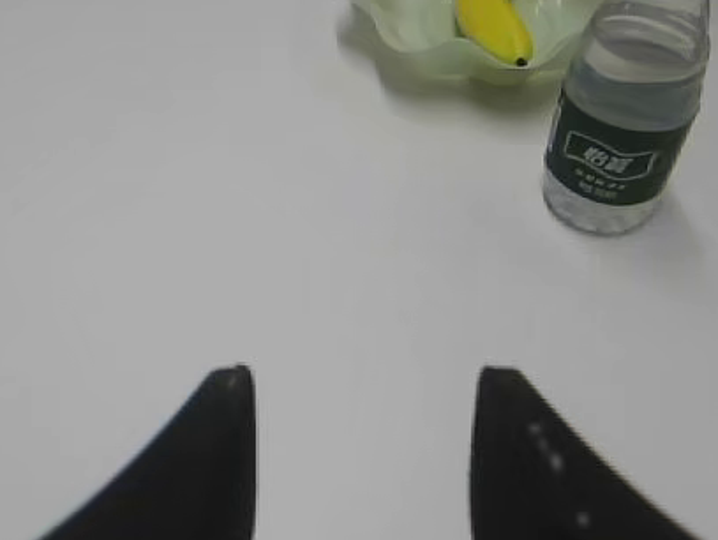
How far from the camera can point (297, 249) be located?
0.46 m

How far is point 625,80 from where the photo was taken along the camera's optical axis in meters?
0.39

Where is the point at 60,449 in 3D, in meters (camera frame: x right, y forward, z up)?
(-0.130, 0.386, -0.078)

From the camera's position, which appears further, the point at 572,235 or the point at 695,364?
the point at 572,235

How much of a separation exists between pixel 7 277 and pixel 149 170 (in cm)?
9.8

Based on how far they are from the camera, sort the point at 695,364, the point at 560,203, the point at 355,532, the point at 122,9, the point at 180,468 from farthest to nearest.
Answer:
the point at 122,9 → the point at 560,203 → the point at 695,364 → the point at 355,532 → the point at 180,468

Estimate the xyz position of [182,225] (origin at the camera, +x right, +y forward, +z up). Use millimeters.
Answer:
(-96, 468, 24)

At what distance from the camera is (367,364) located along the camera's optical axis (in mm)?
416

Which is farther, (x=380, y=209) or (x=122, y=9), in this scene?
(x=122, y=9)

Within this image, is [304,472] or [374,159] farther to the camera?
[374,159]

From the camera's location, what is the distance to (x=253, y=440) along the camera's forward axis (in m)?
0.12

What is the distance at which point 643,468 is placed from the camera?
0.39m

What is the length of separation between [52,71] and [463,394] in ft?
1.10

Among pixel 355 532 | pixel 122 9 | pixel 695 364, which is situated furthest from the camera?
pixel 122 9

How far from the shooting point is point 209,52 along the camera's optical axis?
1.845 ft

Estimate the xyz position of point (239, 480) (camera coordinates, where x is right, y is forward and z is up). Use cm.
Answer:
(-1.4, 10.7, -2.5)

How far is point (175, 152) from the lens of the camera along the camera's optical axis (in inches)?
19.77

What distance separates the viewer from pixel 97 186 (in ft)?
1.59

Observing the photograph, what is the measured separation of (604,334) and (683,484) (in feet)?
0.25

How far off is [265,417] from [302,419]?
17 mm

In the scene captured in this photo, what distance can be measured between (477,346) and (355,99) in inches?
7.50

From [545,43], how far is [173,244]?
28.5 centimetres

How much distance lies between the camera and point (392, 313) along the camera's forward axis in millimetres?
435
